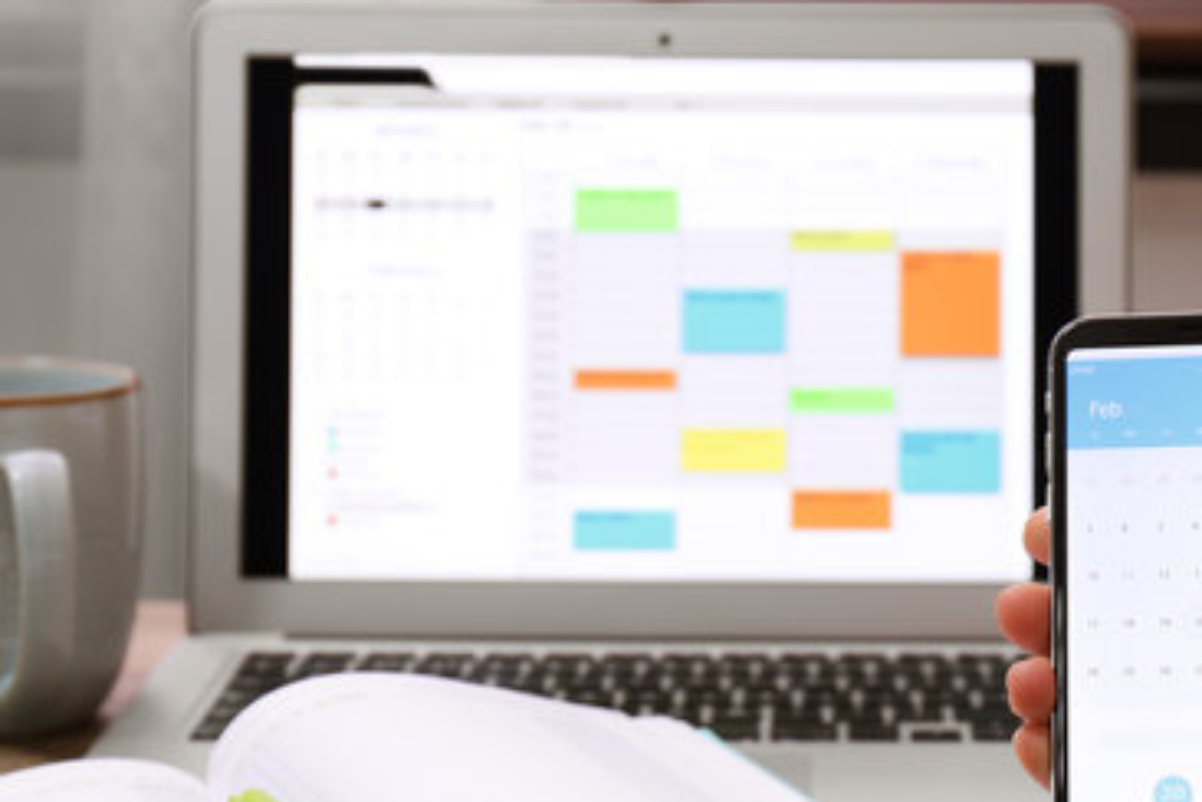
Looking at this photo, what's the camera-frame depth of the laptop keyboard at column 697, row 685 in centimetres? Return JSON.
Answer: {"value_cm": 107.7}
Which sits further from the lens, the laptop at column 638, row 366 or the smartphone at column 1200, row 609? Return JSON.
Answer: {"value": "laptop"}
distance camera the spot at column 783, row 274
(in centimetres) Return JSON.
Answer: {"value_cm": 112.9}
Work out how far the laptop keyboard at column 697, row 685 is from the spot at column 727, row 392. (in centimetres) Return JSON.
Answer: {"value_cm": 11.0}
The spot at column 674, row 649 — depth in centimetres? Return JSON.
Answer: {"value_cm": 112.7}
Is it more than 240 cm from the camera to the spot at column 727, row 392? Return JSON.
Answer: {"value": false}
